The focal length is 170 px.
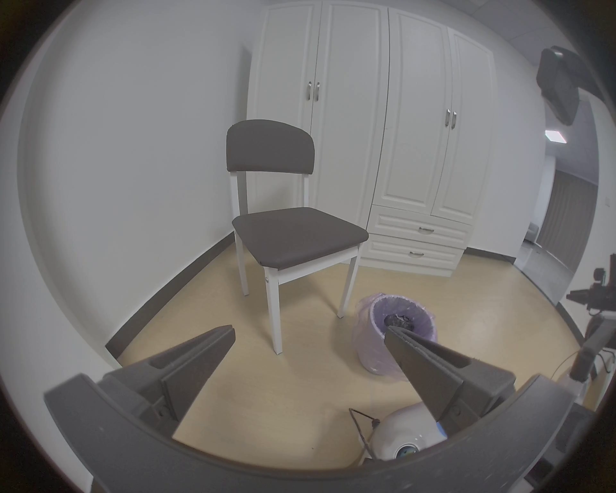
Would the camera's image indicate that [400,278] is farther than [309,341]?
Yes

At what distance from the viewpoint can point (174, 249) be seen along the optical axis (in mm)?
731

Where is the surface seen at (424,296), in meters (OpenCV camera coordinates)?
(0.733, 0.306, 0.879)

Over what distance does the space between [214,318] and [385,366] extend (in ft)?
2.325

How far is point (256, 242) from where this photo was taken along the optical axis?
42.0cm

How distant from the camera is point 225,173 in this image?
106.2cm

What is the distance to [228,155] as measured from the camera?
50.6 centimetres

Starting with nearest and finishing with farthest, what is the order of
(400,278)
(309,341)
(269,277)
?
(269,277) < (309,341) < (400,278)

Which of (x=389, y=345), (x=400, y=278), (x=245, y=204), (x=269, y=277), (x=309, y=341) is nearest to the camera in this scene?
(x=389, y=345)

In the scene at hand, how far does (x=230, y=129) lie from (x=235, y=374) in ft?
2.827

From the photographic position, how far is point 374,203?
92.7 cm

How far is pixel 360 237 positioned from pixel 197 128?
101.1cm

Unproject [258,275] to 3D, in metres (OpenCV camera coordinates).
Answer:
(-0.293, 0.172, 0.980)

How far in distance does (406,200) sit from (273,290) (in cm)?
91.2

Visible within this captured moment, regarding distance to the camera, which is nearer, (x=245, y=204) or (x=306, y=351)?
(x=306, y=351)

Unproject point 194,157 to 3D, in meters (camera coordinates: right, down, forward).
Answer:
(-0.622, -0.497, 0.742)

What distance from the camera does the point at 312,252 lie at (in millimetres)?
407

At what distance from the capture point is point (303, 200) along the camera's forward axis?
799 millimetres

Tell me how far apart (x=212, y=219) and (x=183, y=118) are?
2.083ft

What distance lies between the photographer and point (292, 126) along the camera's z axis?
0.602 meters

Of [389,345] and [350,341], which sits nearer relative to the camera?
[389,345]

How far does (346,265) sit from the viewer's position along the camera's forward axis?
1.166 m

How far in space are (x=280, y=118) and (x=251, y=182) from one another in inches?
16.40
